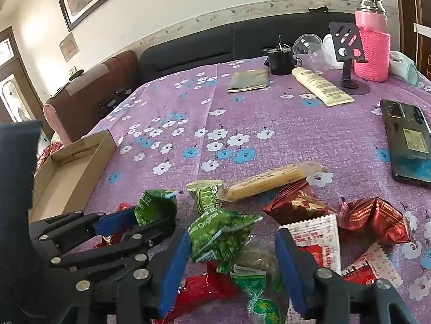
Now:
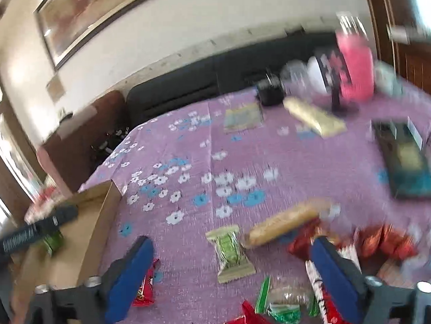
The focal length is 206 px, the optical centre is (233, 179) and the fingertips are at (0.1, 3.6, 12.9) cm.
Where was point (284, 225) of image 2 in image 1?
[267, 183]
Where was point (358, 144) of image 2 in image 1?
[362, 119]
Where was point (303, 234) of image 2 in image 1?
[285, 195]
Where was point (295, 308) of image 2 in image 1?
[262, 274]
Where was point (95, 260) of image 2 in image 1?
[79, 205]
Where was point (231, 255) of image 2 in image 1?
[209, 208]
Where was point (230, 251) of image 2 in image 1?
[208, 203]
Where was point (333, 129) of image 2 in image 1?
[339, 100]
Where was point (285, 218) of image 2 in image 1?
[269, 176]
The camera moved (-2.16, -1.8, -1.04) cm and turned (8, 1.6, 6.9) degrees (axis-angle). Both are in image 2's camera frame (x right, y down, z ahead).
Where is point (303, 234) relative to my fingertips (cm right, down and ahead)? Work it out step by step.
Same point in image 1: (285, 195)
Lens distortion: too large to triangulate
Depth ≈ 16.0 cm
Right of the camera ≈ 5.8 cm
Down from the camera ≈ 4.6 cm
From the fingertips = (right, down, depth) − fingertips = (5.8, 4.6, 16.0) − (0.1, 3.6, 12.9) = (5.7, 1.0, 3.1) cm
Would the fingertips close on that exact spot? no
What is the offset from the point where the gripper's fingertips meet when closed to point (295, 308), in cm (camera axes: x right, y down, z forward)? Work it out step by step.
Same point in image 1: (262, 274)
Lens distortion: too large to triangulate
Depth ≈ 12.0 cm
Right of the camera ≈ 4.4 cm
Down from the camera ≈ 9.1 cm
From the fingertips = (right, down, depth) − fingertips = (4.4, 9.1, 12.0) − (0.1, 3.6, 12.9) = (4.3, 5.5, -0.9) cm
Would the fingertips close on that exact spot? no
